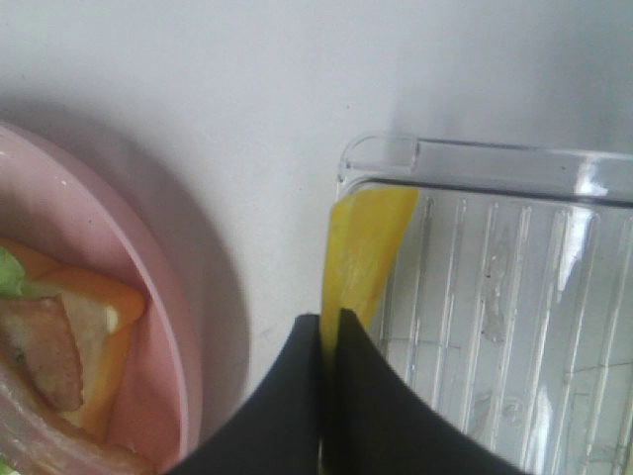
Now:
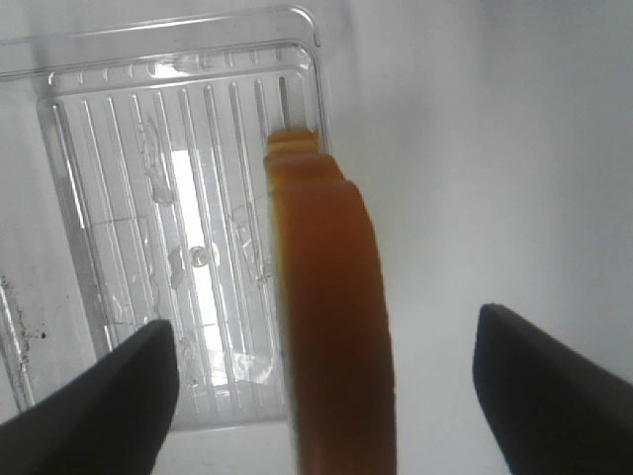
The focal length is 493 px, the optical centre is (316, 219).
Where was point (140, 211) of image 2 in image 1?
[455, 340]
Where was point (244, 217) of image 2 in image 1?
[589, 382]
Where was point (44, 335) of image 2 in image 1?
hidden
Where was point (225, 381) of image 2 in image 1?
out of view
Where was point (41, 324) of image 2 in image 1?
hidden
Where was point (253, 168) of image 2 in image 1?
[623, 328]
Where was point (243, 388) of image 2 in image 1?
out of view
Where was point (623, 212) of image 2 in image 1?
out of view
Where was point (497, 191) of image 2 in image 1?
out of view
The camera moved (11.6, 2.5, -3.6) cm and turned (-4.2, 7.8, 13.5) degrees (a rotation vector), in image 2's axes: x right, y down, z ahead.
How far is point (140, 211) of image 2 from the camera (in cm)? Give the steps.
Match in image 1: (455, 340)
Lens distortion: small
Without the rotation = (455, 340) rotated by (4.2, -7.8, -13.5) degrees = (403, 273)
Disparity in x = 403 − 140 = 263 px
Pixels from centre = 403 − 316 = 87 px
Depth = (focal length × move right − pixels from centre × move ahead) / disparity = (493 × 11.6 − 87 × (-3.6)) / 263 = (5718.8 − (-313.2)) / 263 = 6032 / 263 = 22.9 cm
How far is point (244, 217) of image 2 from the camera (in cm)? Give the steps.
Match in image 1: (589, 382)
Lens distortion: small
Without the rotation = (589, 382) rotated by (4.2, -7.8, -13.5) degrees = (527, 279)
Disparity in x = 527 − 244 = 283 px
Pixels from centre = 527 − 316 = 211 px
Depth = (focal length × move right − pixels from centre × move ahead) / disparity = (493 × 11.6 − 211 × (-3.6)) / 283 = (5718.8 − (-759.6)) / 283 = 6478.4 / 283 = 22.9 cm
